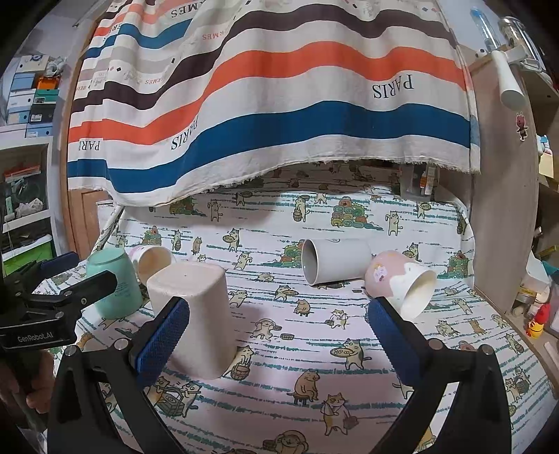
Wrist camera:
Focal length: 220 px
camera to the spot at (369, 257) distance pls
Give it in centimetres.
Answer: 36.0 centimetres
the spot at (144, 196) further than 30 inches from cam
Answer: nope
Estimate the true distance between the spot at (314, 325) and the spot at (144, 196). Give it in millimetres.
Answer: 457 millimetres
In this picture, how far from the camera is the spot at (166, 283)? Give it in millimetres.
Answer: 161 millimetres
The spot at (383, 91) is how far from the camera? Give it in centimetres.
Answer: 35.1 centimetres
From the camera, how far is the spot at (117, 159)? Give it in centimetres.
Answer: 41.2 centimetres
